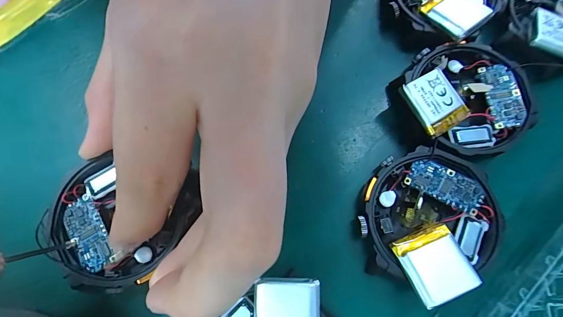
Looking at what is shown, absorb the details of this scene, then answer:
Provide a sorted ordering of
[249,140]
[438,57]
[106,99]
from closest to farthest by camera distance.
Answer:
[249,140] < [106,99] < [438,57]

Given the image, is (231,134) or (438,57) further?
(438,57)

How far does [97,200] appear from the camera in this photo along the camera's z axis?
11.8cm

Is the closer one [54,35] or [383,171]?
[383,171]

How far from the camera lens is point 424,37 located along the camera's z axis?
136 millimetres

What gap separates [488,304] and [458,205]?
3.4cm

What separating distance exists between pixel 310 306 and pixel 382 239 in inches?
1.34

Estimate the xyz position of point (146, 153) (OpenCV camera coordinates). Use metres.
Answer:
(-0.033, -0.001, 0.078)

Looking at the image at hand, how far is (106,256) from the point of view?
0.367 ft

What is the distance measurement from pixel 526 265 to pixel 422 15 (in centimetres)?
10.7

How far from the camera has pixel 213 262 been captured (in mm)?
67

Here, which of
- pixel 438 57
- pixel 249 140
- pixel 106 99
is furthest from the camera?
pixel 438 57

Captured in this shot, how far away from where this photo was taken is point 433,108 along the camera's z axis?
0.12m

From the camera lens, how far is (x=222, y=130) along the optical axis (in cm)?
7.0

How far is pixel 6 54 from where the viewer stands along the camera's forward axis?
0.14 m

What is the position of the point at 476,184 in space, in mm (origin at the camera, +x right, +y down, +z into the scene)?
(72, 10, 116)

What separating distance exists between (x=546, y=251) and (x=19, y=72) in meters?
0.23

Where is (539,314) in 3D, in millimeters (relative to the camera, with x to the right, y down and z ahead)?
(91, 55, 111)

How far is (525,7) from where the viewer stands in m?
0.14

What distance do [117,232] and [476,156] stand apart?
13.1 cm

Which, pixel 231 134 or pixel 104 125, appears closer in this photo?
pixel 231 134

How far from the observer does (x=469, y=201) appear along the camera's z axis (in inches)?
4.57

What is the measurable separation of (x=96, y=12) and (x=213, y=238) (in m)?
0.14
